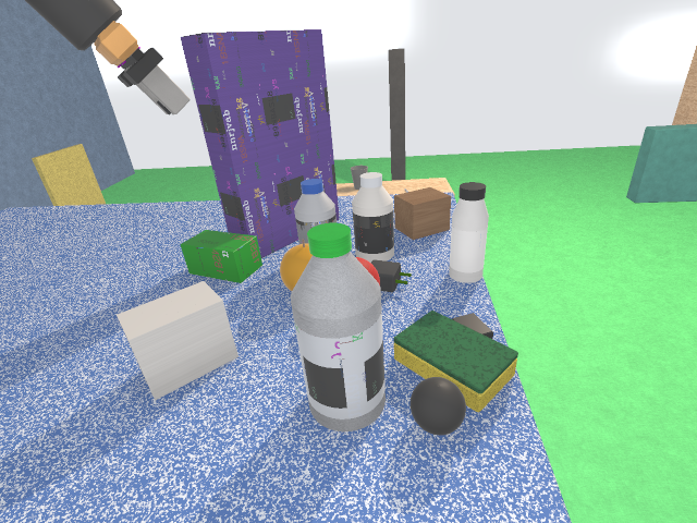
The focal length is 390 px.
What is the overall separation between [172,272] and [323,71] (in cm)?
38.3

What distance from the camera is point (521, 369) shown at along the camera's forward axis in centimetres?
158.9

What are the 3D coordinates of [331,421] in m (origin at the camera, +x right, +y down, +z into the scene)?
(-0.014, 0.128, 0.311)

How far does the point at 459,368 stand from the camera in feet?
1.072

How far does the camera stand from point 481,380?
313 millimetres

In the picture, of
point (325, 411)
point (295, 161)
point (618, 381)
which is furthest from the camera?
point (618, 381)

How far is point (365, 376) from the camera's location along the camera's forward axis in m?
0.292

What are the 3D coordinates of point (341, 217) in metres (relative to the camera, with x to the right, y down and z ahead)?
(-0.013, -0.083, 0.723)

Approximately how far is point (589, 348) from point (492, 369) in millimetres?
1655

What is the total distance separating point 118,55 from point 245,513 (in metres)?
0.382

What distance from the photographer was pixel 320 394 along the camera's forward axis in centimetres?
30.1

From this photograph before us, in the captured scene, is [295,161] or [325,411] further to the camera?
[295,161]

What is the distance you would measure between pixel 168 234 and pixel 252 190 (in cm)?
25.8

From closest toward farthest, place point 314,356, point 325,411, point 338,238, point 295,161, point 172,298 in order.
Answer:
point 338,238, point 314,356, point 325,411, point 172,298, point 295,161

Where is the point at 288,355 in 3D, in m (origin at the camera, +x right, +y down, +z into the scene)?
(-0.062, 0.097, 0.399)

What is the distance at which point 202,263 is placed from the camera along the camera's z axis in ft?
1.799

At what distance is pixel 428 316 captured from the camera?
39.3 cm

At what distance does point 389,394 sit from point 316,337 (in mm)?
114

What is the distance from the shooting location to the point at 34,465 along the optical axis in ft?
1.011

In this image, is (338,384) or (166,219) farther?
(166,219)

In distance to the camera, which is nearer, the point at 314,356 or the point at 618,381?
the point at 314,356

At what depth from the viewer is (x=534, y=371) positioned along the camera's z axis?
1.578 metres

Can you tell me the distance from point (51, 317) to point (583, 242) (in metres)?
2.777
